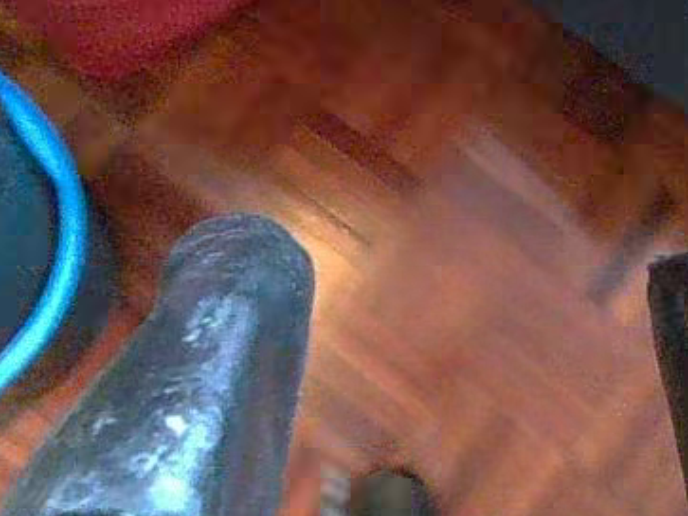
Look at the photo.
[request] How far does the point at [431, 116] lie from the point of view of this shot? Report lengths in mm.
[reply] Its depth is about 703 millimeters.
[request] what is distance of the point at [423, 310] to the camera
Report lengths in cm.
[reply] The depth is 68.3 centimeters.
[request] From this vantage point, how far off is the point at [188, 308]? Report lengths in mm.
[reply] The camera is 70 millimeters from the point at [188, 308].
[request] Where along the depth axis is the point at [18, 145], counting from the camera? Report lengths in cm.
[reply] Estimated at 51.6 centimeters.
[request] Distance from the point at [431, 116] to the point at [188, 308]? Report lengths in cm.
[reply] Best guess: 65.5 centimeters.
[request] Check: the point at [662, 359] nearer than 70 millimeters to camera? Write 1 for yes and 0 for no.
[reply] 0
